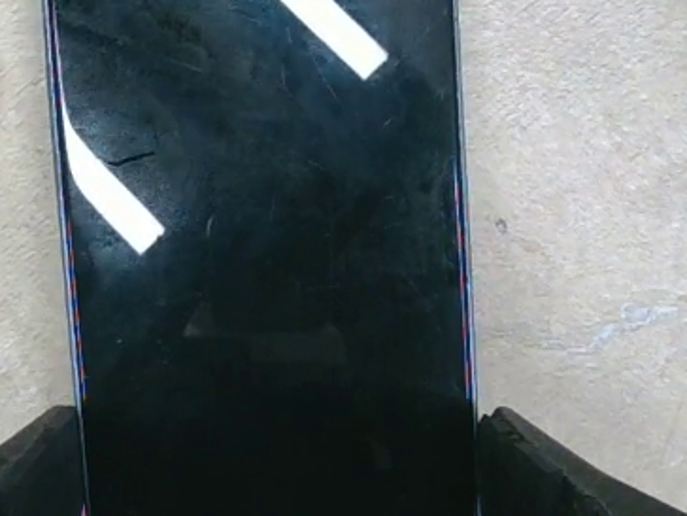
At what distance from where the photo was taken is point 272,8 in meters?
0.143

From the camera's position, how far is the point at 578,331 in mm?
176

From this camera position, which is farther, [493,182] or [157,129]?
[493,182]

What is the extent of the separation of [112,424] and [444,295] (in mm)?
63

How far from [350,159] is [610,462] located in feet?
0.306

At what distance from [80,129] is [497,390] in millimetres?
99

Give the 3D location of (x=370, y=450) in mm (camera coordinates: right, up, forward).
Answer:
(5, -34, 145)

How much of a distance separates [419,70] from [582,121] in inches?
1.60

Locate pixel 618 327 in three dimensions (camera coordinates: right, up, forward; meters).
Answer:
(0.058, -0.015, 0.177)

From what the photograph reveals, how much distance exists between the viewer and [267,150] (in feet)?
0.470

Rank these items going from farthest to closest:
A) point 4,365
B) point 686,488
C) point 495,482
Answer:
point 686,488 → point 4,365 → point 495,482

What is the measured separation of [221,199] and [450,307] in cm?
4.4

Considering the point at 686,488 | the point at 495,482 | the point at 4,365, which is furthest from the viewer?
the point at 686,488

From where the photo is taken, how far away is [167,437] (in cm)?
14.0

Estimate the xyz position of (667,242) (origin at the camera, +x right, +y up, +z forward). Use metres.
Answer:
(0.067, 0.003, 0.176)

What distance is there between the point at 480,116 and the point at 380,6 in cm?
3.2

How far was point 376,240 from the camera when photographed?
0.478ft

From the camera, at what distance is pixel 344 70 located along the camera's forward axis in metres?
0.145

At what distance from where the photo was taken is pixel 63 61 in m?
0.138

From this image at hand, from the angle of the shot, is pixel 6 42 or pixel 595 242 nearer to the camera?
pixel 6 42

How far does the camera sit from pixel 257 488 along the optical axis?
14.2 centimetres

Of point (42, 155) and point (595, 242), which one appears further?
point (595, 242)

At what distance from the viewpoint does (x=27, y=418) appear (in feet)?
0.527
